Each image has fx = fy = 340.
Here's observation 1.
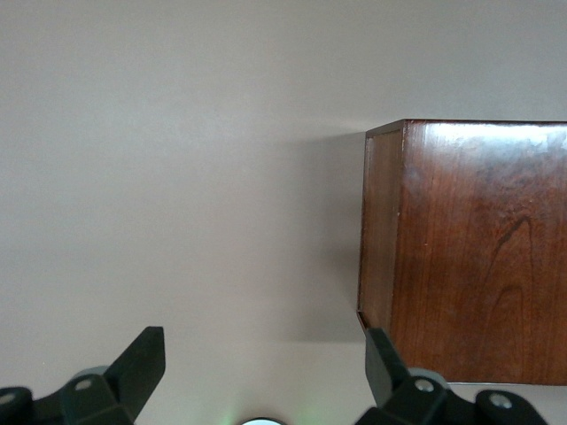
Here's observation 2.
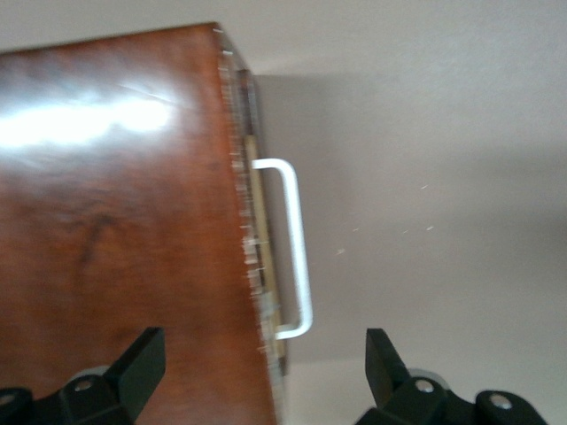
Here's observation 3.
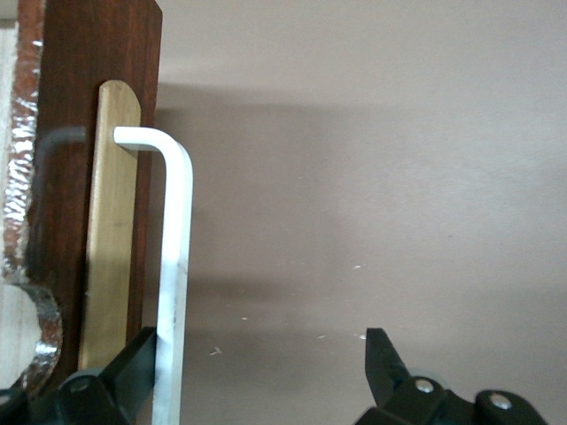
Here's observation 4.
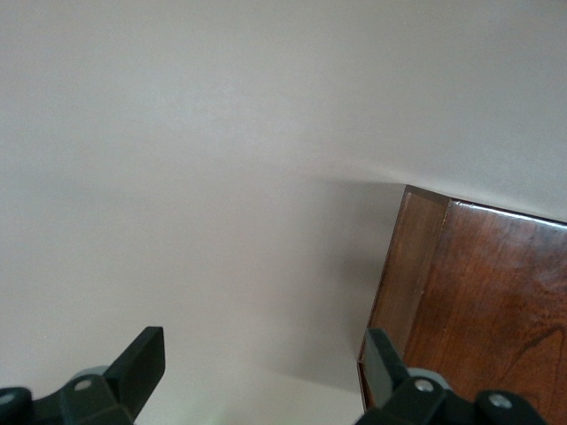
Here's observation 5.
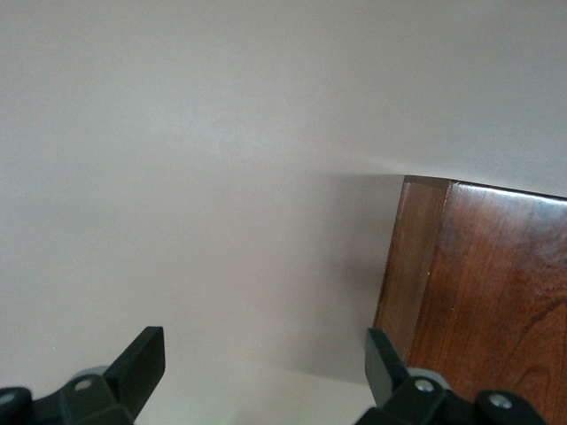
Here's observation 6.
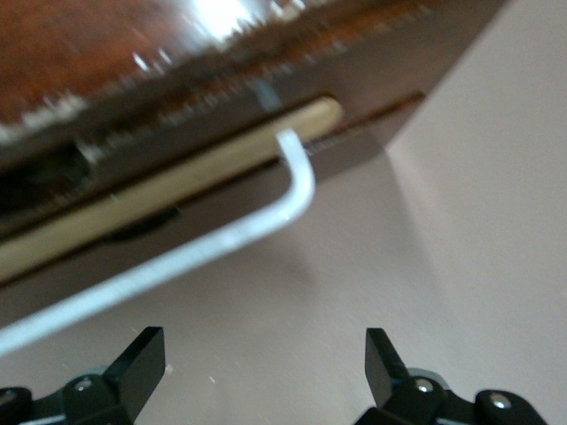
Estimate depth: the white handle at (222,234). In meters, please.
0.125 meters

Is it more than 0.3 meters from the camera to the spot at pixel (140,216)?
Nope

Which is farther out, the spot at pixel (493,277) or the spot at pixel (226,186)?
The spot at pixel (493,277)

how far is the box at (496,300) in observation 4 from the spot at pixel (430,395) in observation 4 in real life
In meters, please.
0.349 meters

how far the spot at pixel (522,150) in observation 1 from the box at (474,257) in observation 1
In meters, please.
0.139 meters

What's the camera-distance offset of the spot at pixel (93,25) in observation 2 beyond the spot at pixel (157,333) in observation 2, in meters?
0.260 meters

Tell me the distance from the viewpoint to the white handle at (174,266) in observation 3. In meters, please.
0.143 meters

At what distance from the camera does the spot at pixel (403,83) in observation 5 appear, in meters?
0.576 meters

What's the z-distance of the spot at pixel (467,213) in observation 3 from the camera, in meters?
0.266 meters

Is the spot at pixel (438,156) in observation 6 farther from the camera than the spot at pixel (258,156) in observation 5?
Nope

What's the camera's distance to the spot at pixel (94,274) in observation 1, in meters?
0.661 meters

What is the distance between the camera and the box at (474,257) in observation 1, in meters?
0.426 meters

